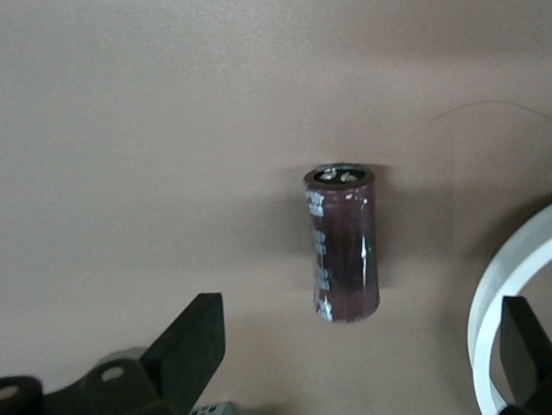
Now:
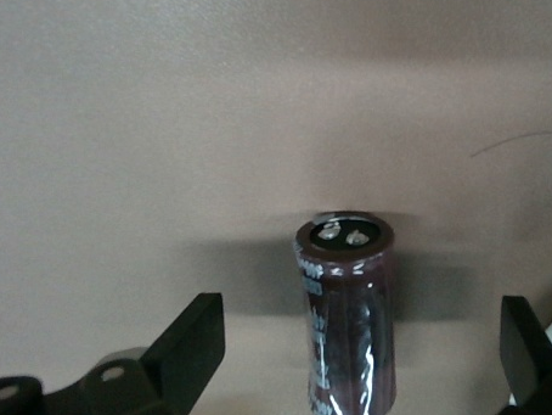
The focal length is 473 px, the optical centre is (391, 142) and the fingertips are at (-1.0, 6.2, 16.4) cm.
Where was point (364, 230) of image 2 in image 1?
[353, 173]
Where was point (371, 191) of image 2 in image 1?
[359, 148]
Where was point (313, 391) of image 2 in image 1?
[317, 296]
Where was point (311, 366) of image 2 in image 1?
[316, 277]
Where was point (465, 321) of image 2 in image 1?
[432, 248]
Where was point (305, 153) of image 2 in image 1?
[310, 120]
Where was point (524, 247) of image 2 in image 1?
[474, 190]
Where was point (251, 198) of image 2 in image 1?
[270, 155]
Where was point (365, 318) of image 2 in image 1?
[354, 234]
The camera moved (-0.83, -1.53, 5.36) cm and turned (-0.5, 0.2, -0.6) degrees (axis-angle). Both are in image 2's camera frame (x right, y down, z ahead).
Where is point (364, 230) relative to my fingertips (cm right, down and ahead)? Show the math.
Same point in image 1: (353, 173)
Lens distortion: small
Corrected for the turn = (353, 173) rotated by (0.5, -0.2, 0.6) degrees = (351, 168)
Shift in y = 168 − 230 = -62 px
Pixels from centre = 168 − 142 = 26 px
Depth = (focal length × move down − pixels from centre × move ahead) / shift = (473 × (-1.53) − 26 × 5.36) / (-62) = (-723.69 − 139.36) / (-62) = -863.05 / (-62) = 13.9 cm
Right of the camera = (x − centre x) × depth / focal length = (364 − 391) × 13.9 / 473 = -0.8 cm
Down from the camera = (y − centre y) × depth / focal length = (230 − 142) × 13.9 / 473 = 2.6 cm
From the fingertips = (right, down, depth) − fingertips = (-0.8, 2.6, 13.9) − (-1.0, 6.2, 16.4) = (0.2, -3.6, -2.5) cm
Between the fingers? no
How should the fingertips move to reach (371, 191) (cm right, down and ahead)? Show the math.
Same point in image 1: (359, 148)
Lens distortion: small
Corrected for the turn = (359, 148) rotated by (0.5, -0.2, 0.6) degrees = (357, 144)
Shift in y = 144 − 191 = -47 px
Pixels from centre = 144 − 142 = 2 px
Depth = (focal length × move down − pixels from centre × move ahead) / shift = (473 × (-1.53) − 2 × 5.36) / (-47) = (-723.69 − 10.72) / (-47) = -734.41 / (-47) = 15.6 cm
Right of the camera = (x − centre x) × depth / focal length = (371 − 391) × 15.6 / 473 = -0.7 cm
Down from the camera = (y − centre y) × depth / focal length = (191 − 142) × 15.6 / 473 = 1.6 cm
From the fingertips = (right, down, depth) − fingertips = (-0.7, 1.6, 15.6) − (-1.0, 6.2, 16.4) = (0.3, -4.6, -0.8) cm
Between the fingers? no
